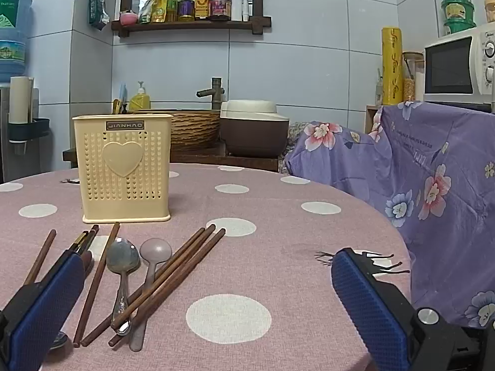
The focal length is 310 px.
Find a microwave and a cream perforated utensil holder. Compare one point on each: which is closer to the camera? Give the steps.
Microwave: pixel (461, 61), depth ≈ 69.8 cm
Cream perforated utensil holder: pixel (121, 151), depth ≈ 41.4 cm
Compare the depths: 41.4 < 69.8
Closer to the camera: cream perforated utensil holder
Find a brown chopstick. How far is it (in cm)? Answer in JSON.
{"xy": [171, 284], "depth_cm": 27.3}
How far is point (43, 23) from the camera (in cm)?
106.0
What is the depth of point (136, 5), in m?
1.414
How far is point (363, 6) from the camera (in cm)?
126.2
